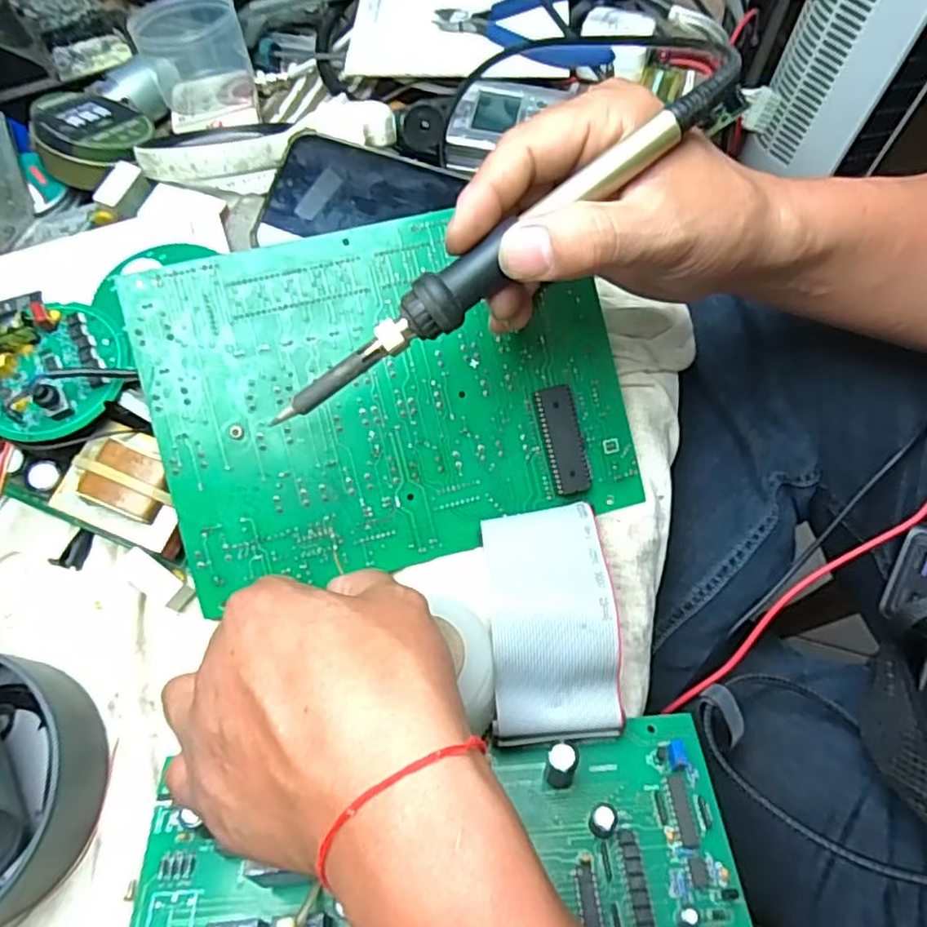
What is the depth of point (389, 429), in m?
0.301
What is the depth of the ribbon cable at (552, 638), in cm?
28.0
